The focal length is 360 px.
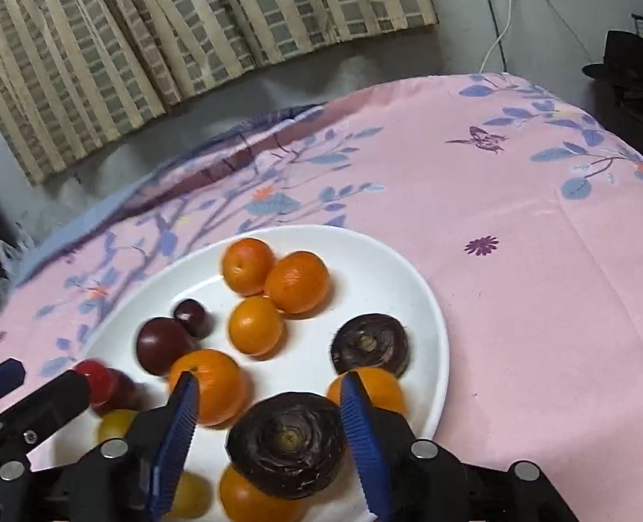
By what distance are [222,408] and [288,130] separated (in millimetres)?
436

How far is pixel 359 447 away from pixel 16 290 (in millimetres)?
665

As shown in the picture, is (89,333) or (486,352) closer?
(486,352)

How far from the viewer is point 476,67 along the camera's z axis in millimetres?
883

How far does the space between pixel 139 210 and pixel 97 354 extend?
0.31 meters

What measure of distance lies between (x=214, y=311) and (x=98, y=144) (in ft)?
3.46

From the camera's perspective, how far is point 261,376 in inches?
8.39

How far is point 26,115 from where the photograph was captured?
0.83 metres

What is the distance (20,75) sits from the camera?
0.75 metres

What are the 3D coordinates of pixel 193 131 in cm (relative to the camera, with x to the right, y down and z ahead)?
(-38.3, -41.2, 102.4)

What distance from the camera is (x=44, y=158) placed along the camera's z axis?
0.97 meters

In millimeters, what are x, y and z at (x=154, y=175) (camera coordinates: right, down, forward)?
(-245, -133, 489)

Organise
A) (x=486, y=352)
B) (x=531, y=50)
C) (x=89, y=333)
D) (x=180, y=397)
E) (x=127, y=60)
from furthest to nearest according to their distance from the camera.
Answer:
(x=531, y=50), (x=127, y=60), (x=89, y=333), (x=486, y=352), (x=180, y=397)

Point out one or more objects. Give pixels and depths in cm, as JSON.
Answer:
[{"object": "dark wrinkled passion fruit", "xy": [287, 451], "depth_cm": 11.4}, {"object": "white oval plate", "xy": [435, 335], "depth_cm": 17.1}]

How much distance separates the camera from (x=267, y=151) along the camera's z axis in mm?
519

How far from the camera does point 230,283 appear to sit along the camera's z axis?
26.4 centimetres

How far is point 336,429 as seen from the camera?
0.12 meters

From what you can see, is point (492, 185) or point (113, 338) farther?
point (492, 185)
